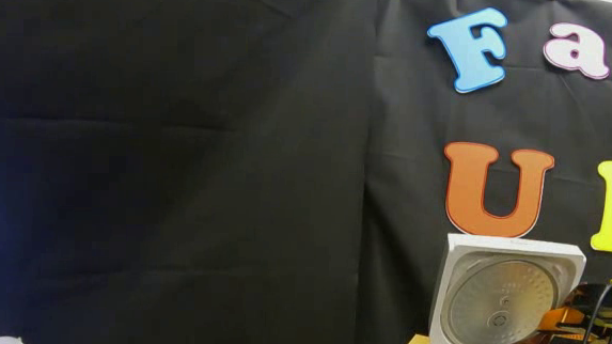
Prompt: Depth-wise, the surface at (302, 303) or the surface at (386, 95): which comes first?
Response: the surface at (302, 303)

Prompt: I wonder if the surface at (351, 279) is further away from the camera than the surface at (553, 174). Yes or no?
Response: yes

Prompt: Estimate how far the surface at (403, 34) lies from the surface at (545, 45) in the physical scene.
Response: 0.461 meters

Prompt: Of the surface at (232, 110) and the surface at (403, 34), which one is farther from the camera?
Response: the surface at (403, 34)

